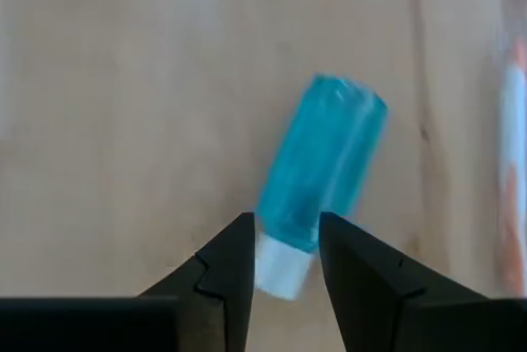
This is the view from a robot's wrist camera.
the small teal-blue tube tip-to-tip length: 93 mm
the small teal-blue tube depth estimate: 137 mm
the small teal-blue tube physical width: 38 mm
